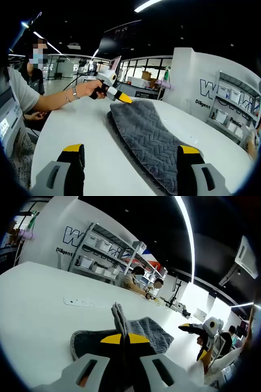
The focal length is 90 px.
> Does the camera see the white power strip at column 83, row 303 at a greater distance than the towel at column 149, row 333?
yes
> How far apart, point to point, are the towel at column 149, row 333 and the white power strip at column 83, row 303, in centimeters?
about 29.3 centimeters
> Hey, which is nearer the camera, pixel column 180, row 339 or pixel column 92, row 318?
pixel column 92, row 318
> Find the depth of pixel column 65, row 251. Report lengths in centimeters.
about 159.1 centimeters
> Which is closer: pixel column 85, row 230, pixel column 112, row 341?
pixel column 112, row 341
> How far is pixel column 92, row 318 from pixel column 180, row 339, in centimeters?
about 49.0 centimeters
> Pixel column 177, row 308 is how far from the camera, in centimeters?
about 317.2 centimeters
> distance camera pixel column 176, row 324
Report lengths in centimeters.
about 68.8 centimeters
